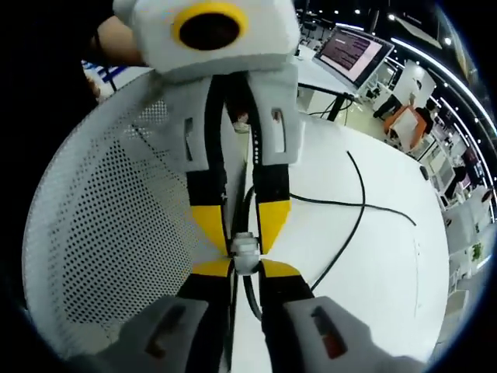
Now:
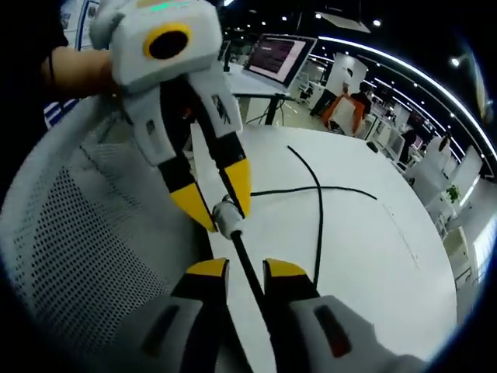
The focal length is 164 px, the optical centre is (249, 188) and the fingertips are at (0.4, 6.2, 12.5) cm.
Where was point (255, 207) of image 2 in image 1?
[298, 209]
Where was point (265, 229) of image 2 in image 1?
[299, 233]
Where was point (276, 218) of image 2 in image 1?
[312, 225]
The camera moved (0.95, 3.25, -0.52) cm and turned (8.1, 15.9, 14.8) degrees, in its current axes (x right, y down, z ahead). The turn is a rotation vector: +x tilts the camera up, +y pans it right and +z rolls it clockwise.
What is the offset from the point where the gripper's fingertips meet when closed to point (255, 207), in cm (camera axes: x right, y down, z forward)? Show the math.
Same point in image 1: (298, 209)
Lens distortion: small
With the camera's turn undone = (298, 209) rotated by (-8.1, -15.9, -14.8) degrees = (259, 224)
Disparity in y = 224 - 207 = 17 px
Pixels from centre = 224 - 188 = 36 px
Depth = (focal length × move down - pixels from centre × move ahead) / disparity = (164 × 3.25 - 36 × (-0.52)) / 17 = (533 - (-18.72)) / 17 = 551.72 / 17 = 32.5 cm
Right of the camera = (x - centre x) × depth / focal length = (255 - 249) × 32.5 / 164 = 1.2 cm
Down from the camera = (y - centre y) × depth / focal length = (207 - 188) × 32.5 / 164 = 3.8 cm
From the fingertips = (right, down, depth) - fingertips = (1.2, 3.8, 32.5) - (0.4, 6.2, 12.5) = (0.8, -2.4, 20.0) cm
Between the fingers? no
